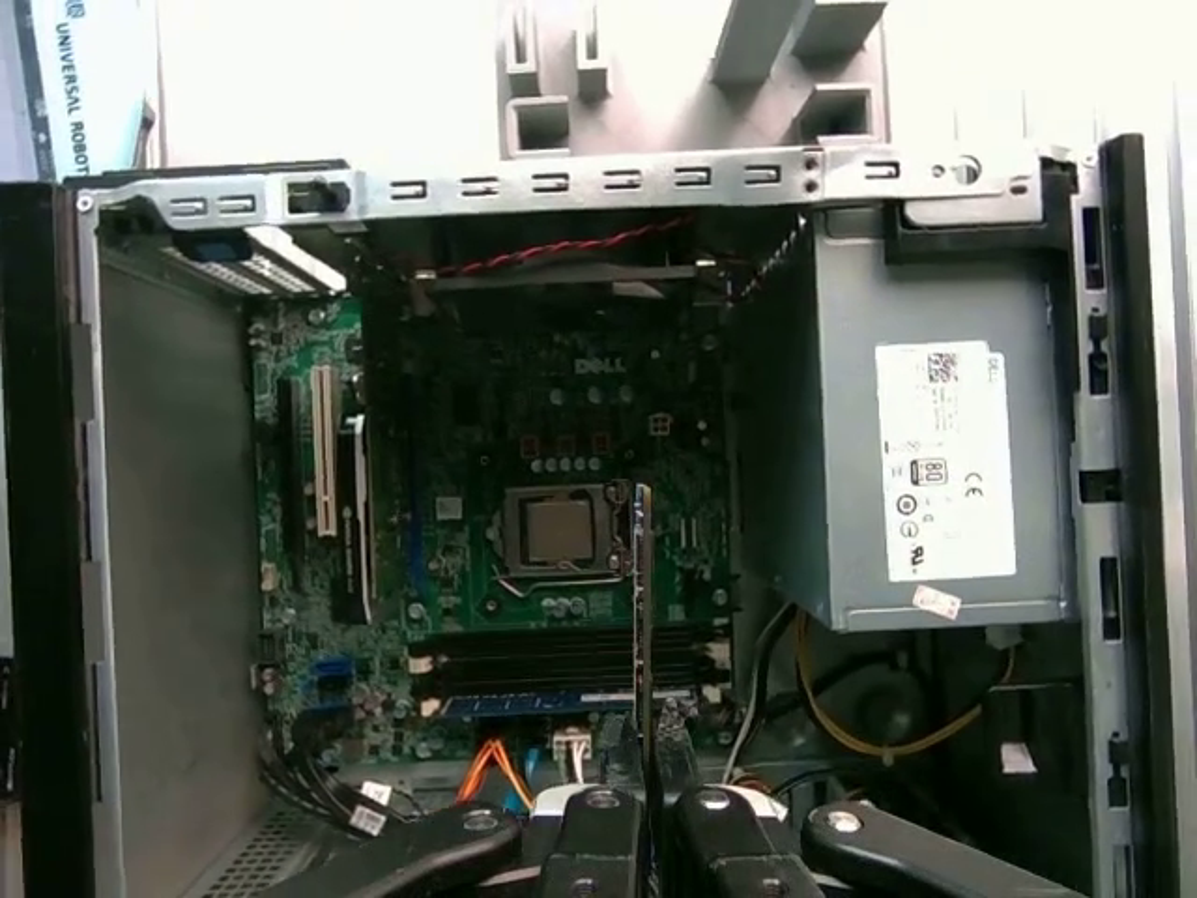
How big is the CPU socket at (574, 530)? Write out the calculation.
Actual size ≈ 5.7 cm
Opposite edges: (504, 530), (616, 530)
Apparent size = 616 - 504 = 112 px
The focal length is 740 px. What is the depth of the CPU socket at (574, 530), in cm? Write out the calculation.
Distance = focal length × actual size / apparent size = 740 × 5.7 / 112 = 37.7 cm
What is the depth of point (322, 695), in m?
0.379
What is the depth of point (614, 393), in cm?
38.5
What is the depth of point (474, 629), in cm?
38.3
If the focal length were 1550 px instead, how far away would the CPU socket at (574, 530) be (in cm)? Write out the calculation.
Distance = focal length × actual size / apparent size = 1550 × 5.7 / 112 = 78.9 cm
